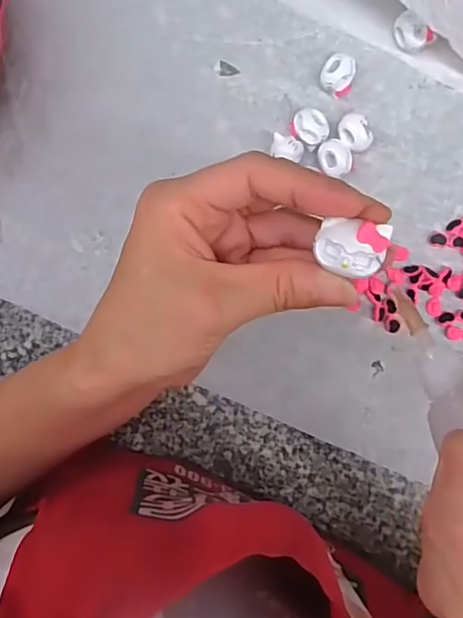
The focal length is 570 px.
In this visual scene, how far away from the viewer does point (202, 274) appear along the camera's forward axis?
0.208 m

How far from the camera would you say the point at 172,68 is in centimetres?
39.8

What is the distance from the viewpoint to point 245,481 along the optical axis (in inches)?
15.84

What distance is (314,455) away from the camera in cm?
40.2

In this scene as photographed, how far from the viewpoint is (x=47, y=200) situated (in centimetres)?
40.3

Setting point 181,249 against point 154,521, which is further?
point 154,521

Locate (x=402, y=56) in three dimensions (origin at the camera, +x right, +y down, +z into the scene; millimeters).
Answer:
(117, -173, 397)

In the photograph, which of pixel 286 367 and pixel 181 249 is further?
pixel 286 367

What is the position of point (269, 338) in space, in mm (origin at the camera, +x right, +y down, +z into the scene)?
(27, 20, 400)

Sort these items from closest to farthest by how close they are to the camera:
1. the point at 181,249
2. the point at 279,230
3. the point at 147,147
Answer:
the point at 181,249 → the point at 279,230 → the point at 147,147

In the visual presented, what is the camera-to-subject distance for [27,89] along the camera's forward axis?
40.5 cm

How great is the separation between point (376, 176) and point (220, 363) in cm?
17.0

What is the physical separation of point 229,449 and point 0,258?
0.703 ft

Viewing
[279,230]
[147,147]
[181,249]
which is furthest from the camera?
[147,147]

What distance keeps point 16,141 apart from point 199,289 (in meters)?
0.269

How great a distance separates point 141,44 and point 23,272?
180mm

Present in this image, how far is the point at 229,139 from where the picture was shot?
39.8 centimetres

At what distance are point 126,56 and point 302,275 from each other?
266 mm

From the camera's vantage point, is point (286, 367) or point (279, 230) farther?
point (286, 367)

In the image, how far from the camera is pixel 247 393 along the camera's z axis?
1.319ft

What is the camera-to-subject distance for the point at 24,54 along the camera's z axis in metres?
0.405

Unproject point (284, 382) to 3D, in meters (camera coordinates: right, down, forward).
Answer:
(0.037, 0.052, 0.402)

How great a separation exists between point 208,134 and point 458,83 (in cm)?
17.4
